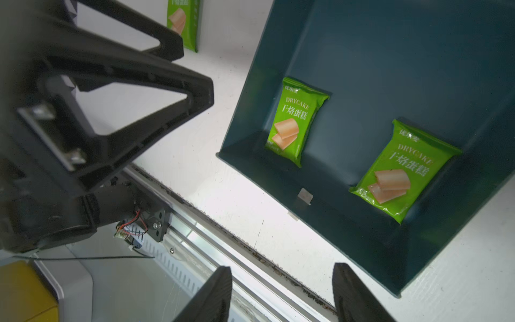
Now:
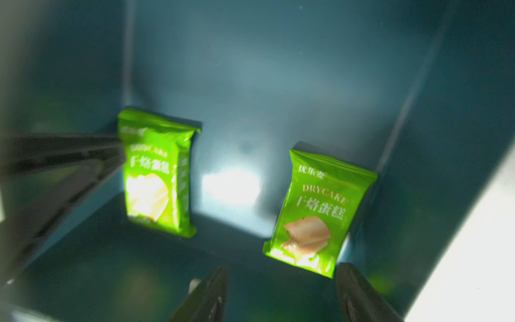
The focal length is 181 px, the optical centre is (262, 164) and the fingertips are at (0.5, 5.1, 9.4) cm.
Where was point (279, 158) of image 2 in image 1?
[380, 126]
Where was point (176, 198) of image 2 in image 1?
[303, 137]
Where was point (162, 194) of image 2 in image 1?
[294, 133]
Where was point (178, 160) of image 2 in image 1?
[313, 112]
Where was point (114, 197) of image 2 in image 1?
[256, 132]
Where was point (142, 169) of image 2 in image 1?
[287, 114]
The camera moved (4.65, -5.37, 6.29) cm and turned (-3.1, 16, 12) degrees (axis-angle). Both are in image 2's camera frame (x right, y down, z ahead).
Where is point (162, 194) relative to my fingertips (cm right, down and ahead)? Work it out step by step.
In image 1: (294, 133)
Lens distortion: small
Without the rotation = (294, 133) rotated by (3.1, -16, -12) degrees = (235, 122)
Parallax in x = 235 - 162 = 73 px
Pixels from centre = 235 - 262 = -27 px
Depth = (focal length * move right - pixels from centre * move ahead) / parallax = (181 * 4.65 - (-27) * 6.29) / 73 = (841.65 - (-169.83)) / 73 = 1011.48 / 73 = 13.9 cm
Right of the camera ≈ -7.7 cm
Down from the camera ≈ 2.1 cm
Offset = (right, down, depth) - fingertips = (-7.7, 2.1, 13.9) - (0.5, 5.1, 9.4) = (-8.2, -3.0, 4.5) cm
Is that point where the fingertips would close? no
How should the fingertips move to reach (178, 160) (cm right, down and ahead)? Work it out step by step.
In image 1: (313, 112)
Lens distortion: small
Without the rotation = (313, 112) rotated by (3.1, -16, -12) degrees = (249, 99)
Parallax in x = 249 - 178 = 71 px
Pixels from centre = 249 - 262 = -13 px
Depth = (focal length * move right - pixels from centre * move ahead) / parallax = (181 * 4.65 - (-13) * 6.29) / 71 = (841.65 - (-81.77)) / 71 = 923.42 / 71 = 13.0 cm
Right of the camera = (x - centre x) * depth / focal length = (178 - 262) * 13.0 / 181 = -6.0 cm
Down from the camera = (y - centre y) * depth / focal length = (160 - 164) * 13.0 / 181 = -0.3 cm
Offset = (right, down, depth) - fingertips = (-6.0, -0.3, 13.0) - (0.5, 5.1, 9.4) = (-6.5, -5.4, 3.6) cm
Is that point where the fingertips would close? no
